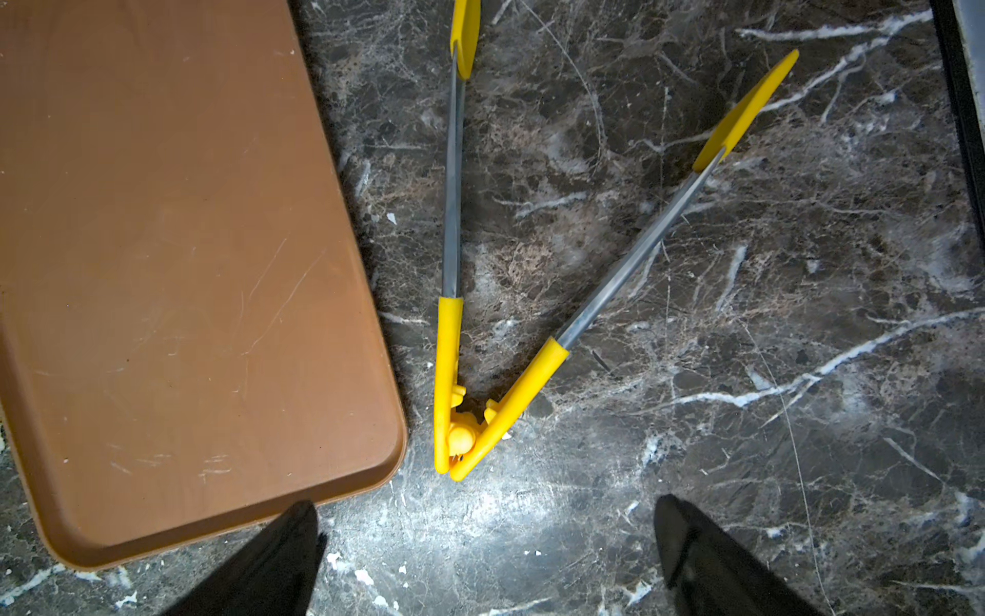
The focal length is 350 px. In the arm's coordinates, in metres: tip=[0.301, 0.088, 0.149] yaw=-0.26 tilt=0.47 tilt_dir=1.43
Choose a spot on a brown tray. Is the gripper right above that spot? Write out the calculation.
Brown tray: pixel (200, 396)
Spot straight below the gripper: (500, 408)
Gap right in the image ≈ -0.208 m
Gap up in the image ≈ -0.001 m
Image right, in the arm's axes = (cos(yaw), sin(yaw)) = (cos(-0.26), sin(-0.26)) = (0.966, -0.257)
Image up, in the arm's axes = (-sin(yaw), cos(yaw)) = (0.257, 0.966)
Move = gap right · image right + gap up · image up = -0.208 · (0.966, -0.257) + (-0.001) · (0.257, 0.966) = (-0.201, 0.052) m
Goal = tip + move = (0.301, 0.088) + (-0.201, 0.052) = (0.100, 0.140) m
Length of the move = √((-0.201)² + 0.052²) = 0.208 m
Lined up (within 0.02 m)? 0.208 ≥ 0.02, so no
